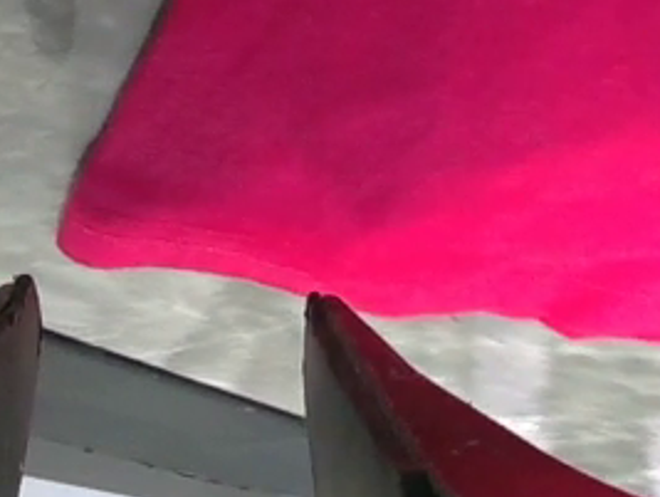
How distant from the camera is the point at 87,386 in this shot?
265 mm

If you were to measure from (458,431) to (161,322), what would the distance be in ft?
0.465

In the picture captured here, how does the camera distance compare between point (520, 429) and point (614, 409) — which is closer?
point (614, 409)

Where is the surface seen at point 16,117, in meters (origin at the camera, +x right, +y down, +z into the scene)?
(-0.047, -0.020, 0.140)

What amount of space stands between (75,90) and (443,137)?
0.183 feet

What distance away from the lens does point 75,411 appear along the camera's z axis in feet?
0.928

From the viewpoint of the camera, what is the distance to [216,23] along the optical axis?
0.121 m

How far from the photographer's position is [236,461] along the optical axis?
1.140ft

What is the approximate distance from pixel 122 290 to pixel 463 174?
0.084m

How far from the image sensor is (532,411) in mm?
309

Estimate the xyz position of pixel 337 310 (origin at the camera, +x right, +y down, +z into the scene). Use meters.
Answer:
(0.001, 0.008, 0.135)

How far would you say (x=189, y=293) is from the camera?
209 mm

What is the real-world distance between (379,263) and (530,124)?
0.051 meters

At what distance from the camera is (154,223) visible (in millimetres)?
172

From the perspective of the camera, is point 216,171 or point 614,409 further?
point 614,409

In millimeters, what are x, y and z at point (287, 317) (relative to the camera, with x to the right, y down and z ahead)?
(-10, 16, 224)

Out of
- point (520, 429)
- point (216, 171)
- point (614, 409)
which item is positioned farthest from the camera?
point (520, 429)

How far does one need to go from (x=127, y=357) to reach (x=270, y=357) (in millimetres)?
37

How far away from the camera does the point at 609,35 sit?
0.418 ft

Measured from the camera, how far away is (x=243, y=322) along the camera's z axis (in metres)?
0.228

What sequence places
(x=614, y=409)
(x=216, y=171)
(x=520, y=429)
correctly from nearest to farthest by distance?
1. (x=216, y=171)
2. (x=614, y=409)
3. (x=520, y=429)

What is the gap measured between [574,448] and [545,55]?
0.254 m
